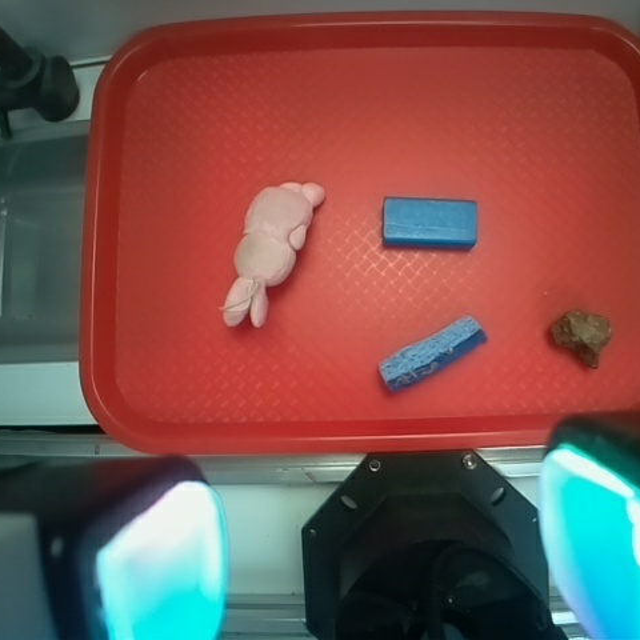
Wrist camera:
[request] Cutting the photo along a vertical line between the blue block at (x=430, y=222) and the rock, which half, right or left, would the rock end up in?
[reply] Right.
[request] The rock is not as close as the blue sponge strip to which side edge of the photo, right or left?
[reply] Left.
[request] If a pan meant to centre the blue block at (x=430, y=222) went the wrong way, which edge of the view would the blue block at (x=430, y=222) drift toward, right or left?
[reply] Right.
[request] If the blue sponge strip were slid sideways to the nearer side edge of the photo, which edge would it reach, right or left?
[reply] Right.
